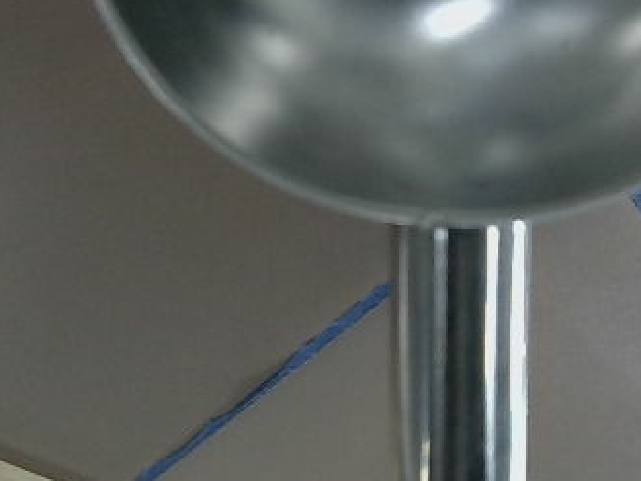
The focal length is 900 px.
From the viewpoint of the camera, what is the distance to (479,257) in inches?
4.43

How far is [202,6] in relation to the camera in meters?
0.128

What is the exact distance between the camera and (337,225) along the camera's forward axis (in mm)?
443

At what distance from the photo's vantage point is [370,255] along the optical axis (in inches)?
18.12

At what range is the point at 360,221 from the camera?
0.444 meters

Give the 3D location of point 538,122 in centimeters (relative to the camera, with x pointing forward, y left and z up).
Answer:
(12.4, -3.0, 1.7)

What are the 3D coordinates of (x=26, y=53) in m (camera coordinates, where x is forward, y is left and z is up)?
(0.352, 0.113, 0.072)

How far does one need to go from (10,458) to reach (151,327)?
116 millimetres

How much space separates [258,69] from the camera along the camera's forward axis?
5.01 inches

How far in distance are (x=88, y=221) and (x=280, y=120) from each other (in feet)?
0.992

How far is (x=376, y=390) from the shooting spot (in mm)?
531

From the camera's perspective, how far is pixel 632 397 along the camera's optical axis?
59.4cm

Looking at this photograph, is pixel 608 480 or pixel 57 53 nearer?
pixel 57 53

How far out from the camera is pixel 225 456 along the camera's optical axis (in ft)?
1.773

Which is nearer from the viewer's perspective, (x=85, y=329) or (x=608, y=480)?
(x=85, y=329)

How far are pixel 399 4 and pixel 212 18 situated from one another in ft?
0.088

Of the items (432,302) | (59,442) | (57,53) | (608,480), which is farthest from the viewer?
(608,480)

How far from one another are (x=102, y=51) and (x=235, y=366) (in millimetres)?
200

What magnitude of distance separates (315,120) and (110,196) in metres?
0.294

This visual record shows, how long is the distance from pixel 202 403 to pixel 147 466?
0.057 m

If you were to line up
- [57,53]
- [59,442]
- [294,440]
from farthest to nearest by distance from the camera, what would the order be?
[294,440] > [59,442] > [57,53]

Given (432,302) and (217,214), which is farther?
(217,214)

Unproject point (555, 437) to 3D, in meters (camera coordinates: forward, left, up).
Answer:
(0.603, -0.156, -0.130)
